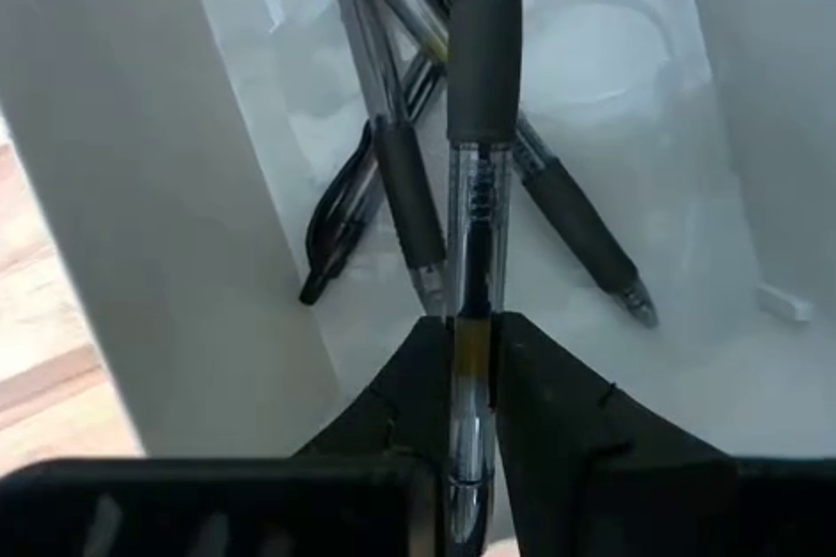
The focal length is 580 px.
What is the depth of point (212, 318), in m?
0.132
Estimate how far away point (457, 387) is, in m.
0.094
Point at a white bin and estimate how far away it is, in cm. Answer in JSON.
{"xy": [155, 31], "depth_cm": 14.1}
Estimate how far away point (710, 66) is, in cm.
14.4
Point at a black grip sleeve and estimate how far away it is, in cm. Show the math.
Pixel: (558, 194)
Edges: (540, 172), (625, 288)
Span in the image = √((625 - 540)² + (288 - 172)²) = 144 px
True span ≈ 4.0 cm
Depth = focal length × true span / span in the image = 580 × 4.0 / 144 = 16.1 cm
